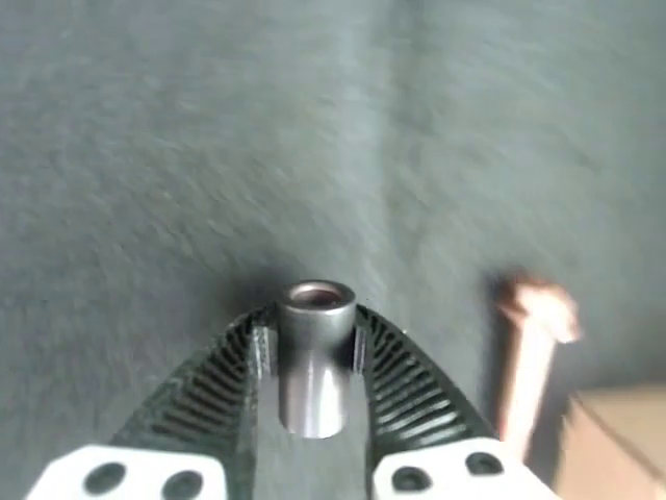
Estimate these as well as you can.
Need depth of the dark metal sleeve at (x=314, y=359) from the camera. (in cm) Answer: 12.1
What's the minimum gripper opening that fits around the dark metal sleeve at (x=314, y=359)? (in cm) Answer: 1.9
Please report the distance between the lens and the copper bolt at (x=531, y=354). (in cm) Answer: 17.7
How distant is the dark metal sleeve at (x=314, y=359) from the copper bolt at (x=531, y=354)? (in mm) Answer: 97
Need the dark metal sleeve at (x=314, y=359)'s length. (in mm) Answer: 43
